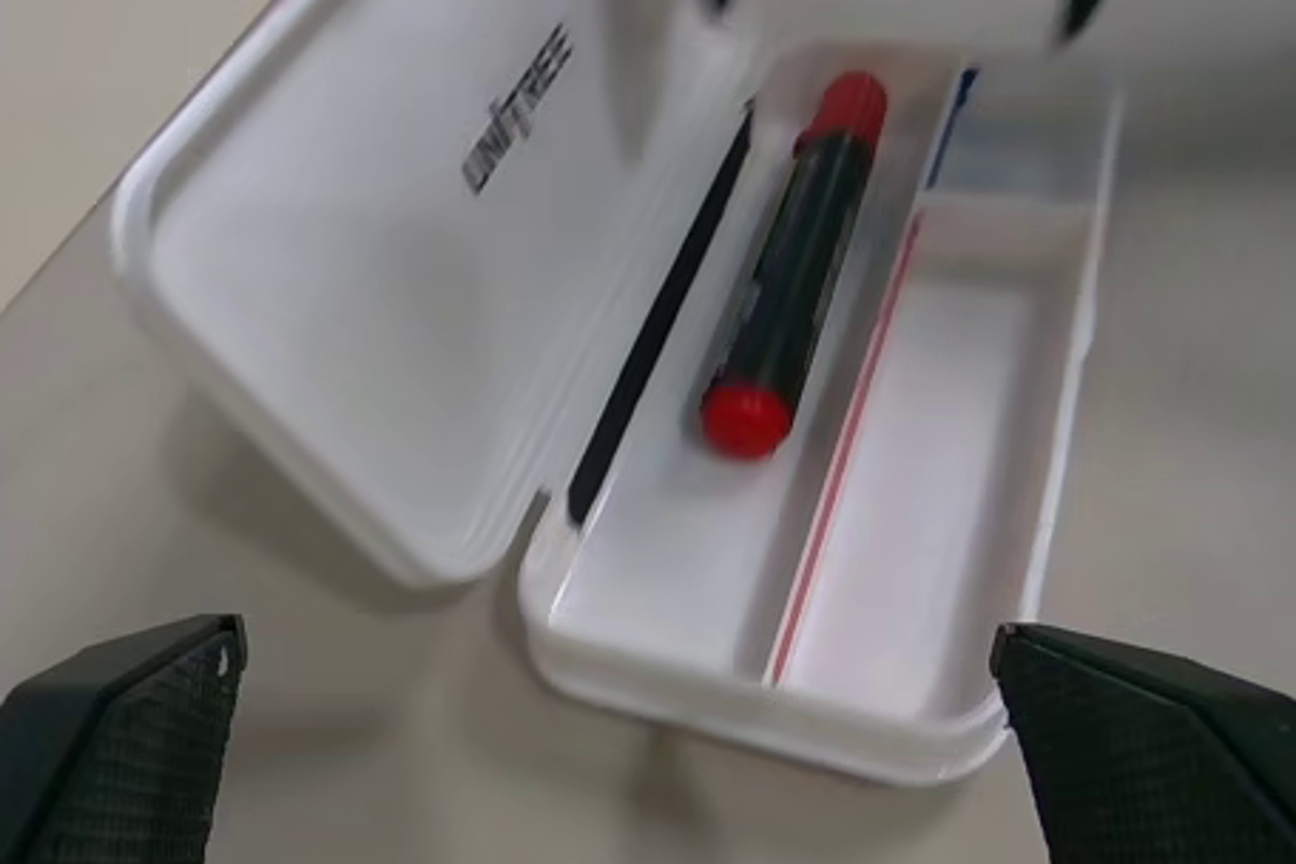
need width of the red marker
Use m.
0.018 meters
